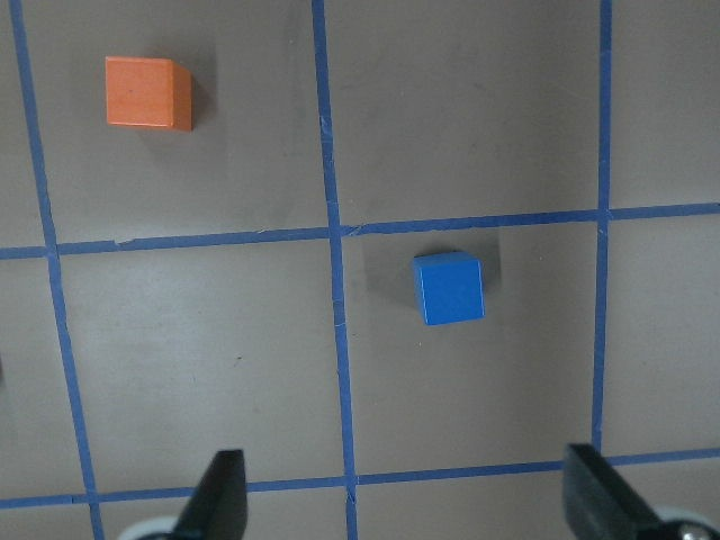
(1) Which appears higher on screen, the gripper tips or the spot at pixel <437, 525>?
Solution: the gripper tips
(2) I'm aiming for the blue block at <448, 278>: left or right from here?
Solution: right
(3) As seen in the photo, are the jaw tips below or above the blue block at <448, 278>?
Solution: below
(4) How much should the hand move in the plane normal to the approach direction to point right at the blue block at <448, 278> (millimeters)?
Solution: right: 55 mm, up: 23 mm
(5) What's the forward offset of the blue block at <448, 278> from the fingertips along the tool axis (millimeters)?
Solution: approximately 257 mm
